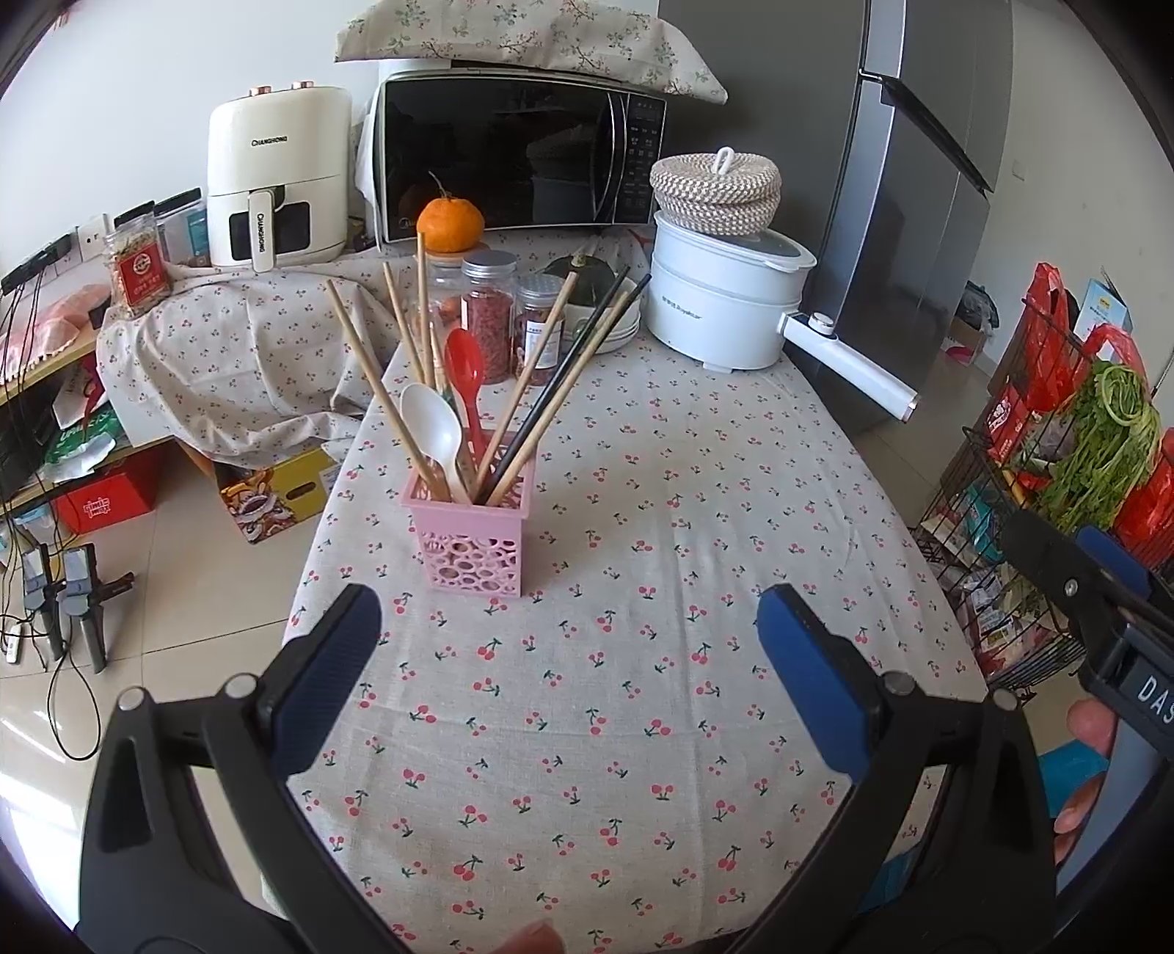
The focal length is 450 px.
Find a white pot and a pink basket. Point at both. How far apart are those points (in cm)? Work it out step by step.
White pot: pixel (719, 296), depth ≈ 50.9 cm
Pink basket: pixel (470, 548), depth ≈ 28.1 cm
Difference across the image ≈ 36.0 cm
Depth difference = 50.9 − 28.1 = 22.8 cm
Straight-line distance = √(difference across the image² + depth difference²) = √(36.0² + 22.8²) = 42.6 cm
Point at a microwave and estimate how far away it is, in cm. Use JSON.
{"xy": [536, 147], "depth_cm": 54.5}
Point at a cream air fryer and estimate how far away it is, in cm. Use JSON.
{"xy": [279, 147], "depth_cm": 40.6}
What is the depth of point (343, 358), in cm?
62.1
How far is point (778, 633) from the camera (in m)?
0.095
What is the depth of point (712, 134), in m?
0.679
